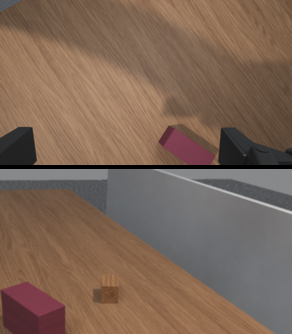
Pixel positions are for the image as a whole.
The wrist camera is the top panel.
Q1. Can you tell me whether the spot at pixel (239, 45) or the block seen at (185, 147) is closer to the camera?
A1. block seen at (185, 147)

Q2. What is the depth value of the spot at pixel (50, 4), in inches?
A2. 17.3

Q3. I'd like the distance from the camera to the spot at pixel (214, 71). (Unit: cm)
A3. 45.4

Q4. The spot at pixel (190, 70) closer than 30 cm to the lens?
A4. no

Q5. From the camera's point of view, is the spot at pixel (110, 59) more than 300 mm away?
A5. yes

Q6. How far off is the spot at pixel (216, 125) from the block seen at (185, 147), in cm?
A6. 10.9

